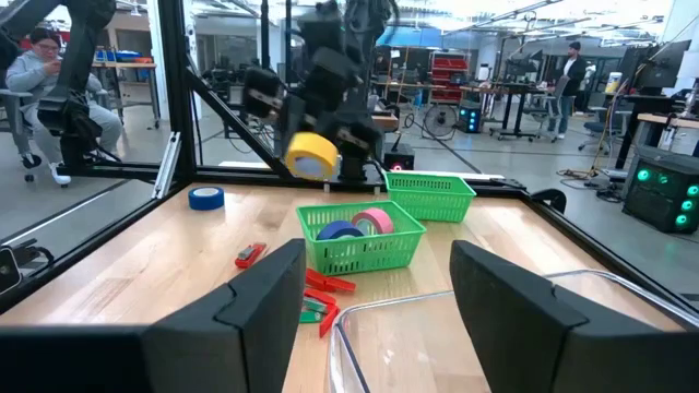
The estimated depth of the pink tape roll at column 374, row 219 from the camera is 0.47 m.
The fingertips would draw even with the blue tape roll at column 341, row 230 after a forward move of 0.30 m.
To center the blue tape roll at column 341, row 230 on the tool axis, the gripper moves 0.02 m to the left and 0.14 m down.
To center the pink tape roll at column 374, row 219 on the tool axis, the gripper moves 0.02 m to the right and 0.14 m down.
